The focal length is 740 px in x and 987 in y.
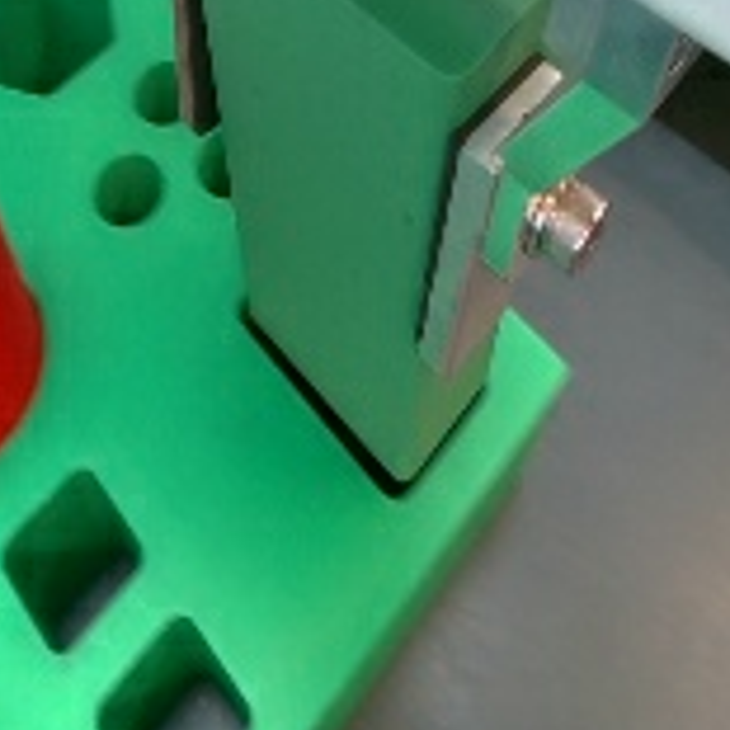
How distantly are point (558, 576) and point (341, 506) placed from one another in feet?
0.277

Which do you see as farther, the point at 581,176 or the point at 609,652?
the point at 581,176

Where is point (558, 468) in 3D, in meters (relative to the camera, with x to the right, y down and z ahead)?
(0.061, 0.025, 0.246)

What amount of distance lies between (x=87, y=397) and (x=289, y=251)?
67 millimetres

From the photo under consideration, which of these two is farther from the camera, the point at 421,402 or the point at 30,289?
the point at 30,289

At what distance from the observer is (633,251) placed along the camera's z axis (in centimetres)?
28.2

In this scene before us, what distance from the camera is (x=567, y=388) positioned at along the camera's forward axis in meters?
0.257

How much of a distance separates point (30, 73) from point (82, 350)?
126 mm

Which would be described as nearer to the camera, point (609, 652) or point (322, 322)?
point (322, 322)

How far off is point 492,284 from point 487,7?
0.122ft

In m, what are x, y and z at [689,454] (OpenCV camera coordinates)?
(0.104, 0.022, 0.251)

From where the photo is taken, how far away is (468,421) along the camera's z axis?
0.193m

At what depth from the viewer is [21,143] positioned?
219 mm

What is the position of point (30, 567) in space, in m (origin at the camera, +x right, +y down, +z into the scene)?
(-0.088, 0.040, 0.185)

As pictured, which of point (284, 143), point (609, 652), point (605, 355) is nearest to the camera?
point (284, 143)

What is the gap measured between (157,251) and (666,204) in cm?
19.4

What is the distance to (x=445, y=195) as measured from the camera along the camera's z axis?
0.119 metres

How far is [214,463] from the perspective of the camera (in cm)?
18.3

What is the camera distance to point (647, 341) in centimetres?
26.7

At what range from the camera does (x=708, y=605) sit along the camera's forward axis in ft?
0.761

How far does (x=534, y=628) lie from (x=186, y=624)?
0.107 metres

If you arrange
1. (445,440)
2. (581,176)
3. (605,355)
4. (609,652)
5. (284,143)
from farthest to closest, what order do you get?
(581,176) → (605,355) → (609,652) → (445,440) → (284,143)

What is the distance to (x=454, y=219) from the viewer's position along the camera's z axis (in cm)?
11.6
